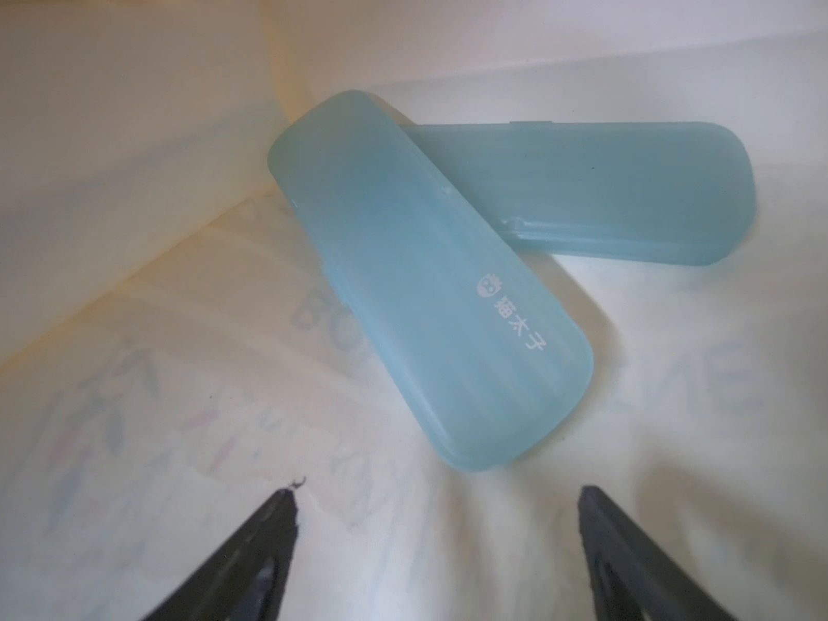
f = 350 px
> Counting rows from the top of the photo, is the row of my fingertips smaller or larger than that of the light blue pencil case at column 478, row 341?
larger
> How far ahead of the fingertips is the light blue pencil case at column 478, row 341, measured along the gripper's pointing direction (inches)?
~2.5 in
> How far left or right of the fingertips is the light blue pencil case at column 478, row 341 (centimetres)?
right: 1.6 cm
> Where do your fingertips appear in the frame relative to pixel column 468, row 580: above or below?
above
